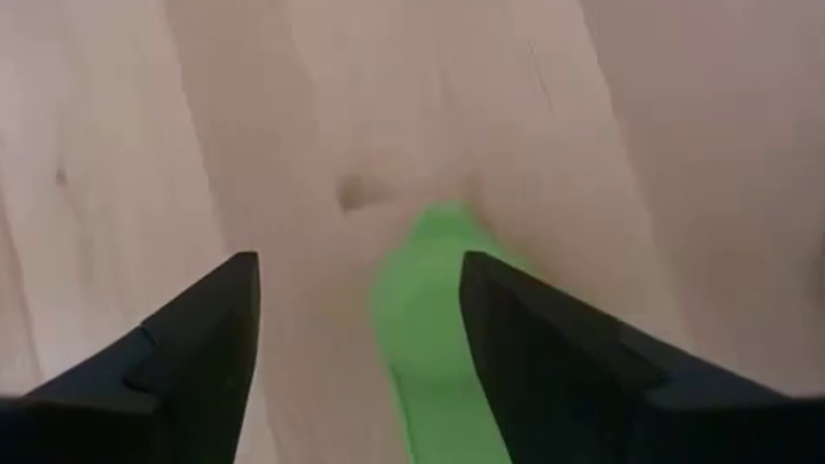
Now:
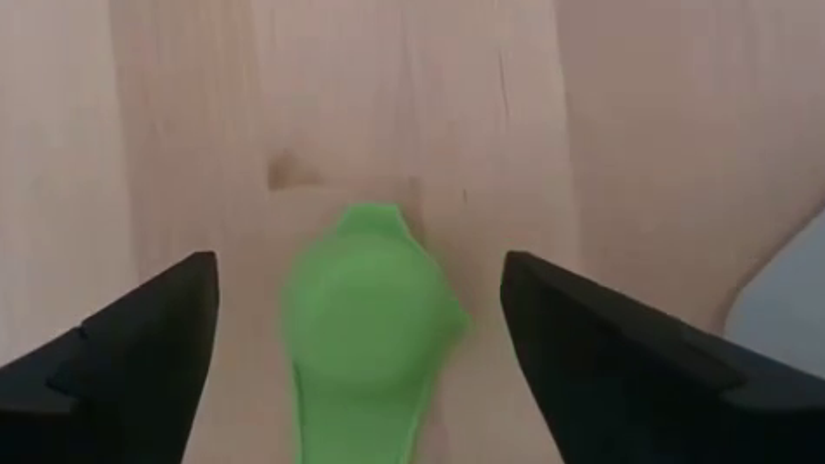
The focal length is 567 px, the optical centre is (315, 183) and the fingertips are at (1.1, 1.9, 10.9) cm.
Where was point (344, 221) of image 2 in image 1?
[417, 227]
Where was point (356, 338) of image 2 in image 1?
[441, 331]
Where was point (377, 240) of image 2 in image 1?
[450, 239]
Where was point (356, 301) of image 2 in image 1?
[435, 297]
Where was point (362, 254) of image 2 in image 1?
[433, 253]
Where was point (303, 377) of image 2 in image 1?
[401, 380]
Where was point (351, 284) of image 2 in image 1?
[428, 281]
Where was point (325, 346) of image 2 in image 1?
[412, 346]
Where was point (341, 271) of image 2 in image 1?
[417, 272]
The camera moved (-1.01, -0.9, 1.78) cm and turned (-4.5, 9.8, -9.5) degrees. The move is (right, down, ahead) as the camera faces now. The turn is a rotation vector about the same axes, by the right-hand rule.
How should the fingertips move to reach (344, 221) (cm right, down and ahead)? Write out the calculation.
Match in image 1: (417, 227)
Lens distortion: small
Without the rotation = (417, 227) rotated by (4.5, -9.8, 9.5) degrees = (314, 190)
Parallax in y = 190 - 221 = -31 px
Pixels from centre = 190 - 183 = 7 px
Depth = (focal length × move down - pixels from centre × move ahead) / parallax = (567 × (-0.9) - 7 × 1.78) / (-31) = (-510.3 - 12.46) / (-31) = -522.76 / (-31) = 16.9 cm
Right of the camera = (x - centre x) × depth / focal length = (344 - 315) × 16.9 / 567 = 0.9 cm
Down from the camera = (y - centre y) × depth / focal length = (221 - 183) × 16.9 / 567 = 1.1 cm
Offset = (right, down, depth) - fingertips = (0.9, 1.1, 16.9) - (1.1, 1.9, 10.9) = (-0.2, -0.8, 6.0) cm
Would the fingertips close on that exact spot? no
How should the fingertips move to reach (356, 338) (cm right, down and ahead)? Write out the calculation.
Match in image 1: (441, 331)
Lens distortion: small
Without the rotation = (441, 331) rotated by (4.5, -9.8, 9.5) degrees = (320, 292)
Parallax in y = 292 - 338 = -46 px
Pixels from centre = 292 - 183 = 109 px
Depth = (focal length × move down - pixels from centre × move ahead) / parallax = (567 × (-0.9) - 109 × 1.78) / (-46) = (-510.3 - 194.02) / (-46) = -704.32 / (-46) = 15.3 cm
Right of the camera = (x - centre x) × depth / focal length = (356 - 315) × 15.3 / 567 = 1.1 cm
Down from the camera = (y - centre y) × depth / focal length = (338 - 183) × 15.3 / 567 = 4.2 cm
Offset = (right, down, depth) - fingertips = (1.1, 4.2, 15.3) - (1.1, 1.9, 10.9) = (0.0, 2.3, 4.4) cm
Would the fingertips close on that exact spot? no
